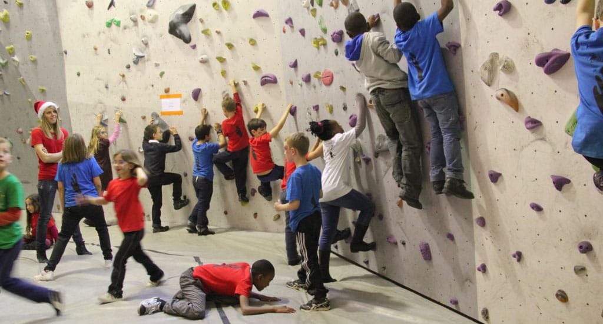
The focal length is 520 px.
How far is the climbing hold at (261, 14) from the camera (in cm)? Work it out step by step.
Edges: (252, 16), (269, 14)
Real size ≈ 17.0 cm
Apparent size = √((269 - 252)² + (16 - 14)²) = 17 px
Distance from the camera = focal length · real size / apparent size = 520 · 17.0 / 17 = 520.0 cm
